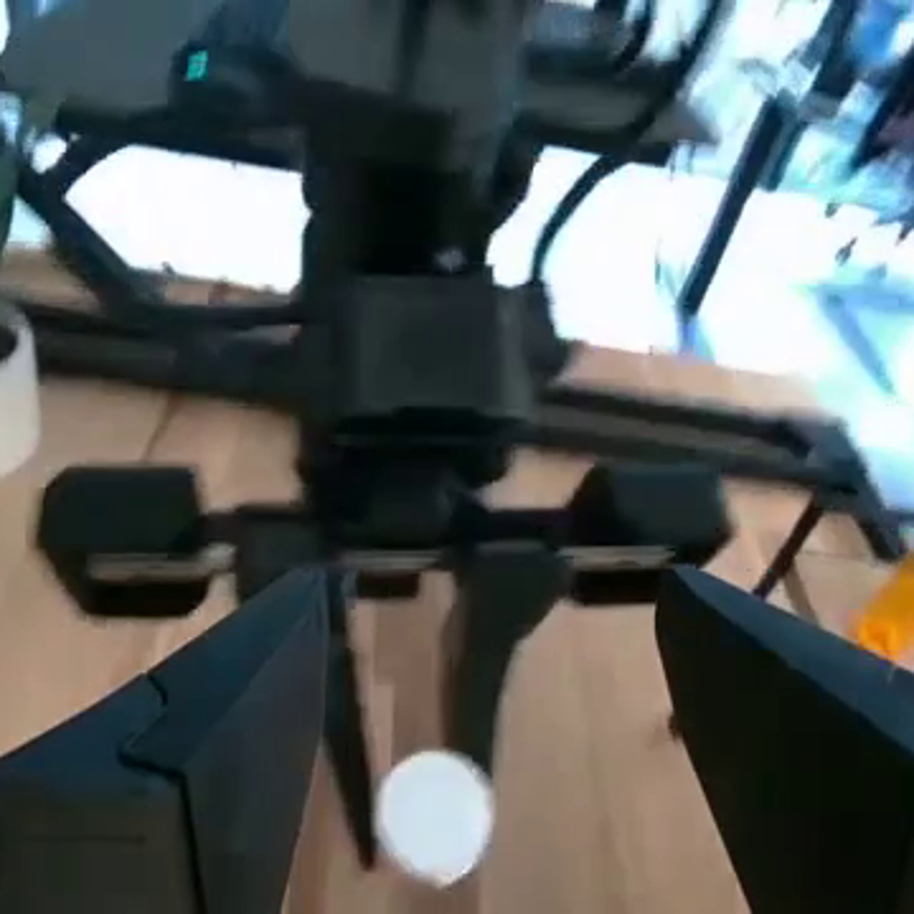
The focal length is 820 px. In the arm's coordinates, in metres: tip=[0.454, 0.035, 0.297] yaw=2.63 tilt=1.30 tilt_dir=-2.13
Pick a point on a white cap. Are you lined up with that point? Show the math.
White cap: pixel (437, 803)
Going straight down, the gripper lands: below the image
Offset right in the image ≈ 0.009 m
Offset up in the image ≈ 0.026 m
Image right, in the arm's axes = (cos(yaw), sin(yaw)) = (cos(2.63), sin(2.63)) = (-0.872, 0.490)
Image up, in the arm's axes = (-sin(yaw), cos(yaw)) = (-0.490, -0.872)
Move = offset right × image right + offset up × image up = 0.009 × (-0.872, 0.490) + 0.026 × (-0.490, -0.872) = (-0.021, -0.018) m
Goal = tip + move = (0.454, 0.035) + (-0.021, -0.018) = (0.433, 0.017) m
Length of the move = √((-0.021)² + (-0.018)²) = 0.028 m
Lined up (within 0.02 m)? 0.028 ≥ 0.02, so no
